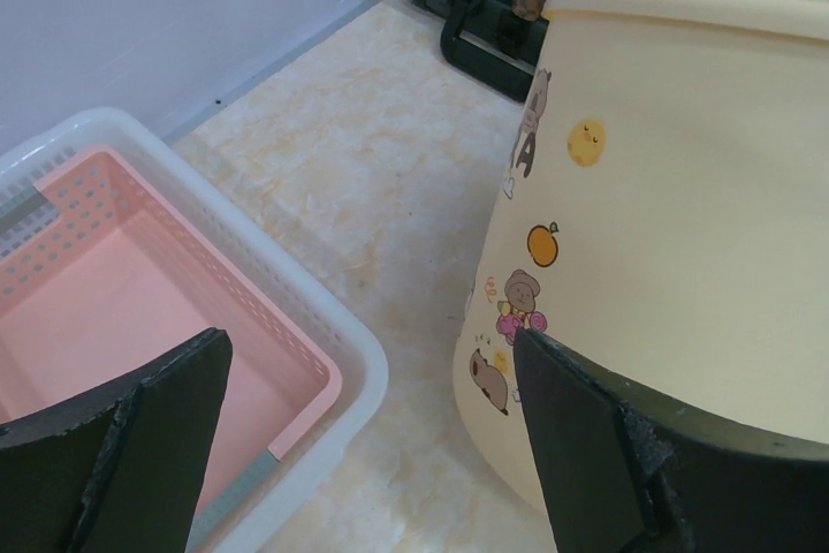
Relative to the hand, does the pink container at (x=82, y=281) fall on the left or right?
left
How far does the camera sit from the pink container at (x=82, y=281)? Roughly is fine. Write numbers in words.
eighteen inches
